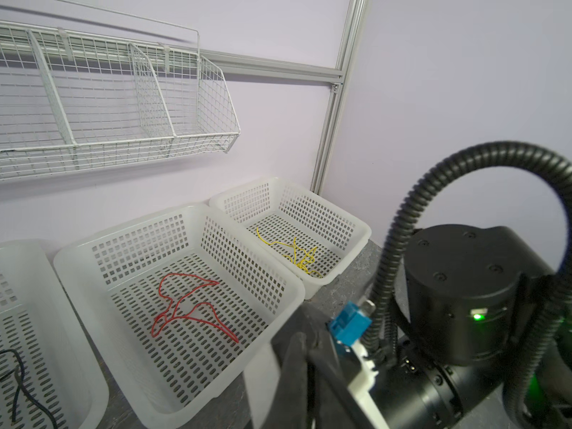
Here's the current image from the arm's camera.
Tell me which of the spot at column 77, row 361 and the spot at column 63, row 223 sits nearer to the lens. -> The spot at column 77, row 361.
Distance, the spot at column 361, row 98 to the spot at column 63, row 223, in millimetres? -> Around 762 millimeters.
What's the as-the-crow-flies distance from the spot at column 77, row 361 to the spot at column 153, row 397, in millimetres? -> Around 94 millimeters.
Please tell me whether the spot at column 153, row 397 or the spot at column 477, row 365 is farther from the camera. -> The spot at column 153, row 397.
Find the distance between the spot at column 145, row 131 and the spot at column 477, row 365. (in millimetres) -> Around 559 millimeters.
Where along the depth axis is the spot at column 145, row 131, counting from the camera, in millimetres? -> Around 480 millimeters.
